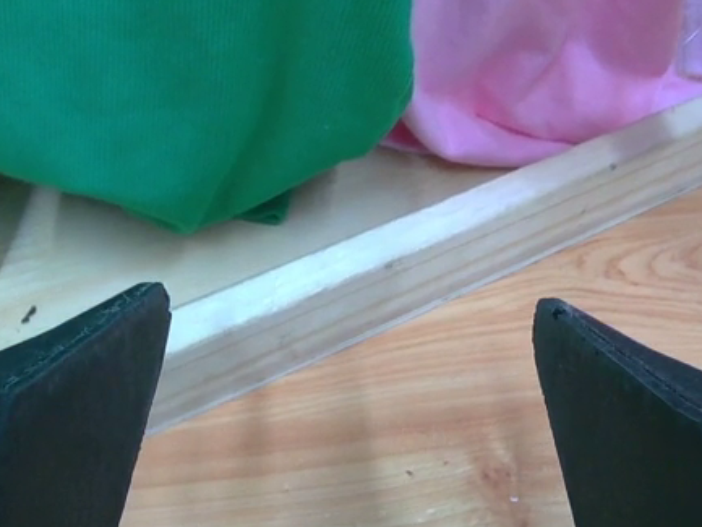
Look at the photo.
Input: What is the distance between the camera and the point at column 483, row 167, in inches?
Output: 12.2 inches.
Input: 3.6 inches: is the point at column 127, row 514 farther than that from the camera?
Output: yes
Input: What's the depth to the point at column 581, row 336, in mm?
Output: Around 120 millimeters.
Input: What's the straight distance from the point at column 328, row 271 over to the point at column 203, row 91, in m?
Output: About 0.074 meters, straight-line.
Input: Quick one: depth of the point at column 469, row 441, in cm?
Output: I'd say 24.2 centimeters.
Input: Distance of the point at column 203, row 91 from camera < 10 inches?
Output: yes
